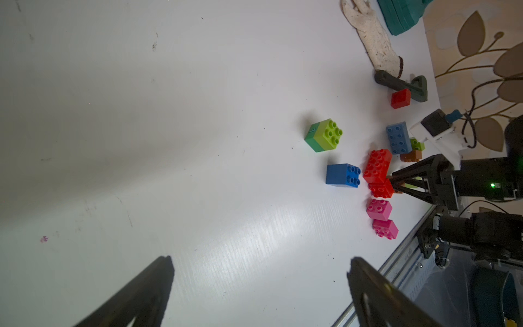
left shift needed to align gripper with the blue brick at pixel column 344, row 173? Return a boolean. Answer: False
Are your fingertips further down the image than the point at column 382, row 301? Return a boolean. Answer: False
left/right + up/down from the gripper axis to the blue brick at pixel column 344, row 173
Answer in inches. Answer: 5.2 in right, then 2.2 in down
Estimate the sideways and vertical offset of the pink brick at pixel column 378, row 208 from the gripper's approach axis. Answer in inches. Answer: 8.9 in right, then 5.6 in down
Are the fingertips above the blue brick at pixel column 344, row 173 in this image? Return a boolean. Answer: False
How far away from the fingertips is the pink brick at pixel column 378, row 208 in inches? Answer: 13.4 in
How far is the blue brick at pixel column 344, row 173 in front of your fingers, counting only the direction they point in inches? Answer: 7.3 in
